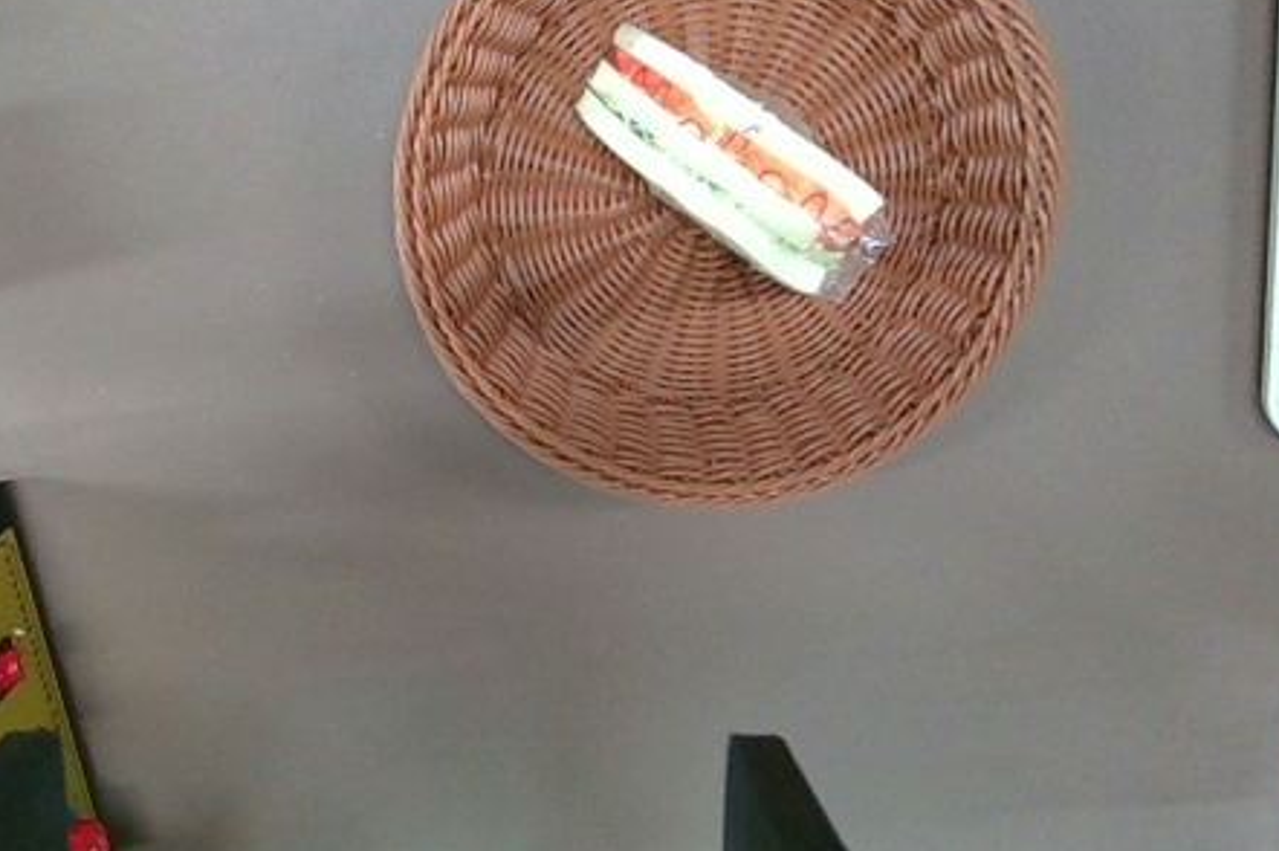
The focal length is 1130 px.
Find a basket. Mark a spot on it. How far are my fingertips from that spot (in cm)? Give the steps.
Where the fingertips would meet: pixel (404, 751), depth: about 16.3 cm
Basket: pixel (510, 290), depth: about 55.8 cm
Ahead = object depth - fingertip depth = 55.8 - 16.3 = 39.5 cm
Right of the fingertips: about 2.3 cm
Down from the fingertips: about -10.2 cm
Distance = sqrt(ahead^2 + right^2 + down^2) = sqrt(39.5^2 + 2.3^2 + (-10.2)^2) = 40.9 cm
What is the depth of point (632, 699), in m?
0.641
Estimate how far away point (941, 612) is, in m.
0.611
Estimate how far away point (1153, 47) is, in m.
0.517
